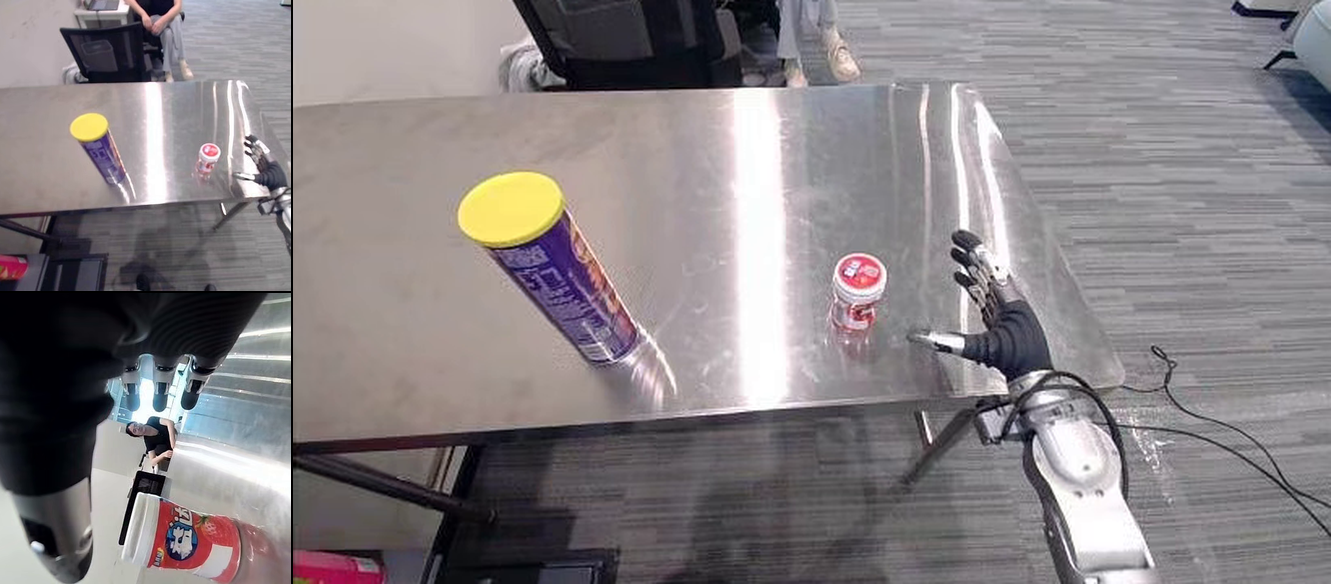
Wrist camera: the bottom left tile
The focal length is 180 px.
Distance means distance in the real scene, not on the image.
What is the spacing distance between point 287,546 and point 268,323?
9.70 inches

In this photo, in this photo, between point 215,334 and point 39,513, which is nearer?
point 39,513

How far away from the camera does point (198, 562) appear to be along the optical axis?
14.5cm

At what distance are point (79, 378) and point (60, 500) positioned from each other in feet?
0.14

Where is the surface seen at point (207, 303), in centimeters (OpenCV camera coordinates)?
(2.2, -4.7, 6.8)

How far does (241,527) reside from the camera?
165 millimetres

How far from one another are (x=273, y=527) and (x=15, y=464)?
0.20 metres

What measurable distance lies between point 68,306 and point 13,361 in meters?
0.02

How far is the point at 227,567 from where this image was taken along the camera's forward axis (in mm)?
149

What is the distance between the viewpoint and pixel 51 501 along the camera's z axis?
0.201 ft

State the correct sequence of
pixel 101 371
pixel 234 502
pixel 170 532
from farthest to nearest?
pixel 234 502 > pixel 170 532 > pixel 101 371

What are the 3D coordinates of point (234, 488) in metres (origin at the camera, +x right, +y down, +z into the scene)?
(0.106, 0.060, 0.226)

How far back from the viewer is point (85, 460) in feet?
0.21

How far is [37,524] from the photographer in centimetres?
6.3

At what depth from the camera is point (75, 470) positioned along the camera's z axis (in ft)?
0.20

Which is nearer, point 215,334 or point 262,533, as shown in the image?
point 215,334

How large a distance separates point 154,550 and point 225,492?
0.470 ft

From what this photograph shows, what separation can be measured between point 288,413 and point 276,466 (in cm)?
5.1

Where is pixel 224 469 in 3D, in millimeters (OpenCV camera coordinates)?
(108, 44, 263)

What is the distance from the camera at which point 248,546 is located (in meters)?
0.16

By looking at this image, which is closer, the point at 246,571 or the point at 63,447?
the point at 63,447

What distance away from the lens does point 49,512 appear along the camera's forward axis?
0.06 m

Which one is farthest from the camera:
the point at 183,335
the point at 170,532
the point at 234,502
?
the point at 234,502
